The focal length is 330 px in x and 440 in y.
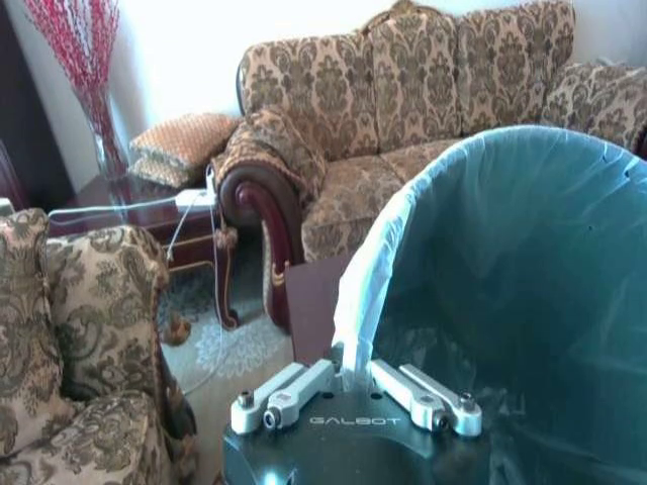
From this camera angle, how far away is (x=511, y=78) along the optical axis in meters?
1.98

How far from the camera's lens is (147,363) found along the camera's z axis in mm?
851

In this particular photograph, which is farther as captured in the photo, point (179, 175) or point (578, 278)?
point (179, 175)

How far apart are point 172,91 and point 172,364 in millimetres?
1237

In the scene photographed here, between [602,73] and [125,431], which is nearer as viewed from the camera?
[125,431]

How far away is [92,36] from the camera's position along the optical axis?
5.780ft

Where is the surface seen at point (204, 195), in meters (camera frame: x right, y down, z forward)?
(-0.566, -0.169, 1.498)

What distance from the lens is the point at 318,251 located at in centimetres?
143.9

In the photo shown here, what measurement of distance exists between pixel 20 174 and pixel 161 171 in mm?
738

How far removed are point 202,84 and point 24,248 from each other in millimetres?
1465

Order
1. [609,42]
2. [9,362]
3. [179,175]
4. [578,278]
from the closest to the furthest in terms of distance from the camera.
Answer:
1. [578,278]
2. [9,362]
3. [179,175]
4. [609,42]

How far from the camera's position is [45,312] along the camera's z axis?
29.70 inches

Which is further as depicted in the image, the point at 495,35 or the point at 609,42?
the point at 609,42

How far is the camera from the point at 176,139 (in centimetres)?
164.8

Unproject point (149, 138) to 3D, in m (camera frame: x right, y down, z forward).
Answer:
(-0.923, -0.408, 1.681)

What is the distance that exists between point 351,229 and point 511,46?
1.39 metres

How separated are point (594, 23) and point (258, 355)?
2.82 metres

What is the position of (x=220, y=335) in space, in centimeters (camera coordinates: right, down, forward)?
(-53.7, 34.1, 163.3)

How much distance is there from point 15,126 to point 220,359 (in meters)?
1.42

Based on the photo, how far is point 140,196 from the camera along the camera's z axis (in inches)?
65.38

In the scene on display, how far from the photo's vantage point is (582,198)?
0.26 metres

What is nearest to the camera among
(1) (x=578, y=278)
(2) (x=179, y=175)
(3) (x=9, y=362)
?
(1) (x=578, y=278)

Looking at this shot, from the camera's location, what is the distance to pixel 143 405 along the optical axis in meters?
0.77
